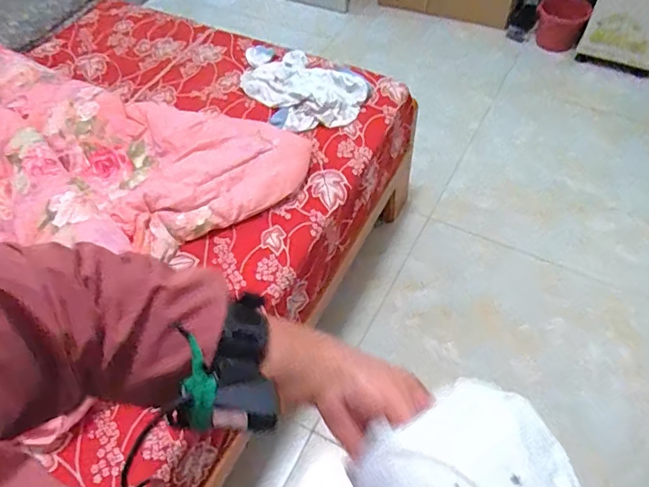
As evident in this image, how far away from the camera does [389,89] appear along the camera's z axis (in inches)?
56.55

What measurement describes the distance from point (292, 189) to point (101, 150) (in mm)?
473

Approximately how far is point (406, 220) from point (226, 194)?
2.755ft

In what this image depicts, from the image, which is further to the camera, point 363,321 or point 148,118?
point 363,321

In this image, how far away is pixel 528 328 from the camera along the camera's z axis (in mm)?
1558

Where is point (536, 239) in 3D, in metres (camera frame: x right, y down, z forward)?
(0.716, -0.015, 1.766)

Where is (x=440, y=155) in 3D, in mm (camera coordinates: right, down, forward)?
(453, -345, 2042)

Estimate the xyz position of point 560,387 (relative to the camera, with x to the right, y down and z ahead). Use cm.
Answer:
(66.8, 40.7, 147.8)

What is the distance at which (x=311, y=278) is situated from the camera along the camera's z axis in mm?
1216

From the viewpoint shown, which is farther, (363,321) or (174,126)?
(363,321)

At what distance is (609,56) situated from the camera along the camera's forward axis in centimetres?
230.5

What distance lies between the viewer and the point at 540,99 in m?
2.266

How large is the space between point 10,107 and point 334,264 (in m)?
0.916

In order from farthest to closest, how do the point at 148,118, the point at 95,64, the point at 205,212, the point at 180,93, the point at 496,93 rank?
the point at 496,93, the point at 95,64, the point at 180,93, the point at 148,118, the point at 205,212

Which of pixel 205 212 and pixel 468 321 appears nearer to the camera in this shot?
pixel 205 212

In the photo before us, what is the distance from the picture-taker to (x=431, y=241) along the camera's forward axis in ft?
5.646

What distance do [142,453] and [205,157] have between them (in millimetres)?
619

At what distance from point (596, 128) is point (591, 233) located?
0.598 m

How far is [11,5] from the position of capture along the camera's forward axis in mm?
1666

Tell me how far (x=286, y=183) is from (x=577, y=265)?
41.69 inches

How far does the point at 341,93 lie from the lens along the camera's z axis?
4.529 feet

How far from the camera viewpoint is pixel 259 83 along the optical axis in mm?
1439

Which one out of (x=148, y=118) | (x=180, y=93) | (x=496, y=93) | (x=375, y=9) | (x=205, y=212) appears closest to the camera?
(x=205, y=212)
